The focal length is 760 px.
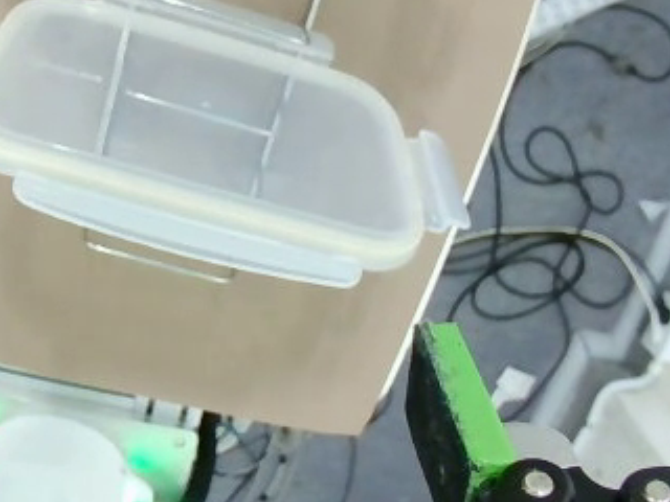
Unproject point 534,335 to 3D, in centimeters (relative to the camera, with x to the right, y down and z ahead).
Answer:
(43.4, 18.5, 161.2)

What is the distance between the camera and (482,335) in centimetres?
158.8

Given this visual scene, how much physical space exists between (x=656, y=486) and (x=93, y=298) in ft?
1.24

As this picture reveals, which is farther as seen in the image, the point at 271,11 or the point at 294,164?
the point at 271,11

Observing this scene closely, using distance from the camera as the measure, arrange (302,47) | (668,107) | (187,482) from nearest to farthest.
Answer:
(302,47) → (187,482) → (668,107)

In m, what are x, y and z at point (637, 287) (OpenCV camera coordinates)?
(0.662, 0.087, 1.583)

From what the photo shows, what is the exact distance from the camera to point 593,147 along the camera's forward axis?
145.5 centimetres

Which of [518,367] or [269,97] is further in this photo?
[518,367]

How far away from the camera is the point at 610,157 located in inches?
57.93

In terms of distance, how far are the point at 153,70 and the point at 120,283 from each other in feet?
0.52

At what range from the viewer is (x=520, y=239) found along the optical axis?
4.943 ft

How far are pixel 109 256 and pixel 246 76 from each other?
0.480 feet

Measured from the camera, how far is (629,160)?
148.2cm

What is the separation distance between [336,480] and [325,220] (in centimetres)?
147.4

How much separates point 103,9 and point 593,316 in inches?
58.37

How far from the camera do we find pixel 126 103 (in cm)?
28.2

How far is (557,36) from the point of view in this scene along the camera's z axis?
1.34m

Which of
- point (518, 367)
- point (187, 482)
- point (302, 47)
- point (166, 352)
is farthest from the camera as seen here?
point (518, 367)

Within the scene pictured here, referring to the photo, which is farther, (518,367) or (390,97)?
(518,367)

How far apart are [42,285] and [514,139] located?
114.1 centimetres

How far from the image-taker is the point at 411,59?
0.41m

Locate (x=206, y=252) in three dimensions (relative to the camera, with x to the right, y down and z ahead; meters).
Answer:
(-0.045, 0.001, 0.266)

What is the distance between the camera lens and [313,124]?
0.32 meters
